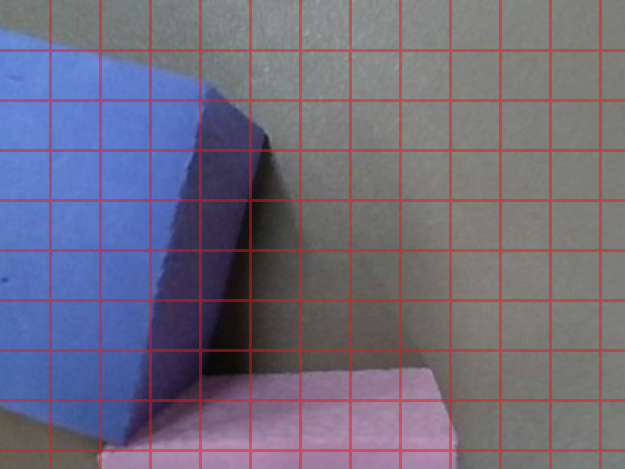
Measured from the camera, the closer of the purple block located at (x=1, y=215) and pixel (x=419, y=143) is the purple block located at (x=1, y=215).
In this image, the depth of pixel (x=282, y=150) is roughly 18 centimeters.
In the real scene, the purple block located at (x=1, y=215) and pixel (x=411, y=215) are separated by 9 centimeters, point to point.
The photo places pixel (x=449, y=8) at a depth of 18 centimeters.
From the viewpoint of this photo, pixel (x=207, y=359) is 19 centimeters away.
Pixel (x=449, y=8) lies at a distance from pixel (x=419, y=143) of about 3 centimeters.
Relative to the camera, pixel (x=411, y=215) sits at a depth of 18 centimeters.
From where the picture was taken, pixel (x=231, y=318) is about 18 centimeters away.
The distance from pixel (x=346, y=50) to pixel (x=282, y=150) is 3 centimeters.
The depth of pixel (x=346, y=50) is 18 centimeters.
